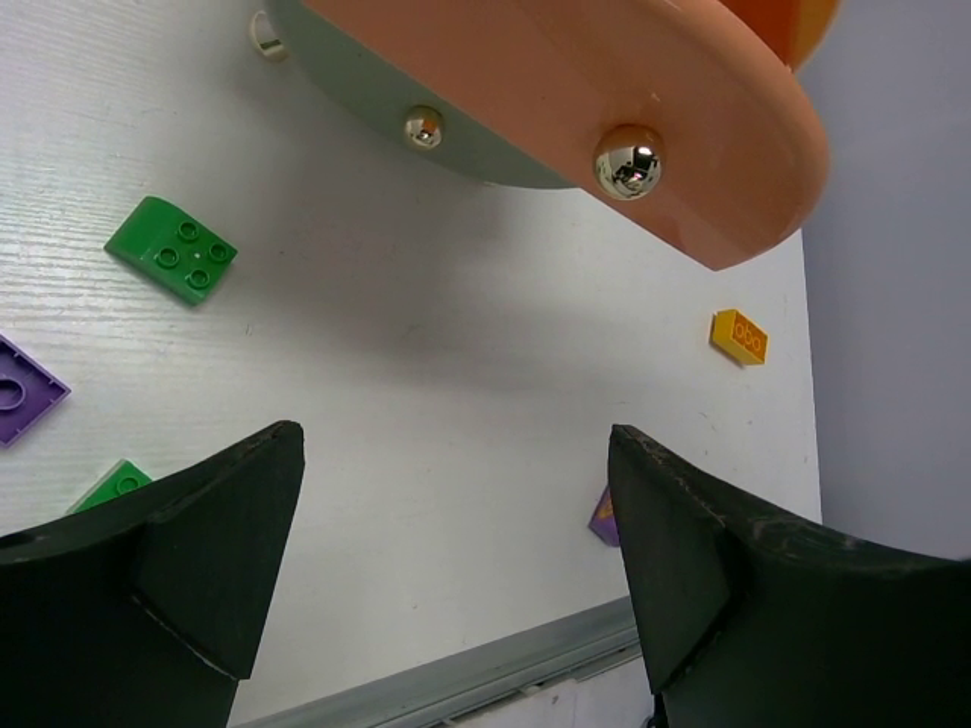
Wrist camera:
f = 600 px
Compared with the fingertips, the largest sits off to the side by 5.2 centimeters to the right.
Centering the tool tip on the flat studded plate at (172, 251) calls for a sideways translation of 13.7 centimeters to the left.
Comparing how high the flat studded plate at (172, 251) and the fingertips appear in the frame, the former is higher.
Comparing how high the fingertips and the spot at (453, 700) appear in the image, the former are higher.
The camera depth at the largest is 18.3 centimeters.
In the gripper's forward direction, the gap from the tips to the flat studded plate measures 13.6 centimeters.
